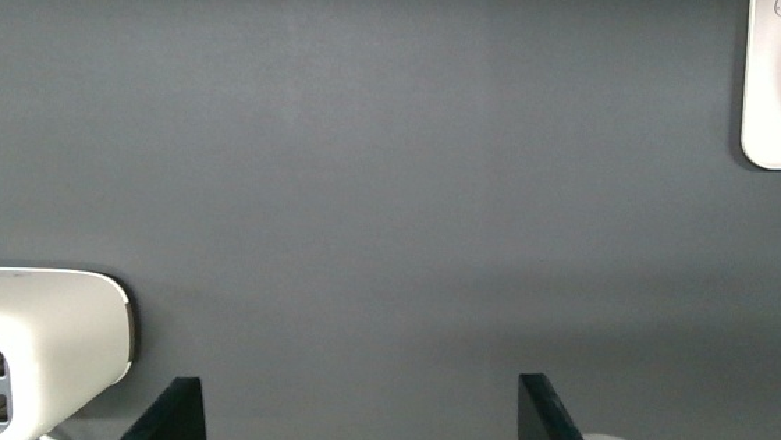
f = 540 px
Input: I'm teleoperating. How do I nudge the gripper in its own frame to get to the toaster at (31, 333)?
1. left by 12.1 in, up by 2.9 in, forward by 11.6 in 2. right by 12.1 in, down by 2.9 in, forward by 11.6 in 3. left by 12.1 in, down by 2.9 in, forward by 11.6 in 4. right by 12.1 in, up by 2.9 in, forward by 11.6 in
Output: 3.
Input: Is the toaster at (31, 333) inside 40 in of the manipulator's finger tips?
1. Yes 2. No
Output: 1.
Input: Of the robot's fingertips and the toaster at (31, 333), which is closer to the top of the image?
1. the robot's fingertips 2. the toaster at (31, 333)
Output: 2.
